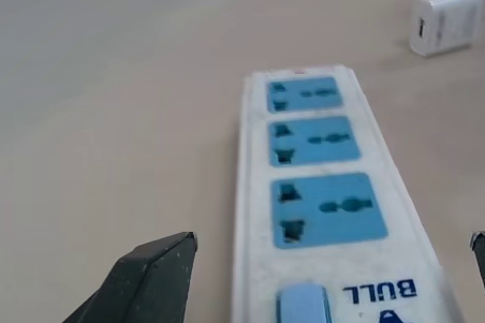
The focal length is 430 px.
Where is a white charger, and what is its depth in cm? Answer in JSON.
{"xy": [446, 16], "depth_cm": 25.5}
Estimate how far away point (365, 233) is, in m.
0.125
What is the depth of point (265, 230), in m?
0.130
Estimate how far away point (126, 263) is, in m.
0.074
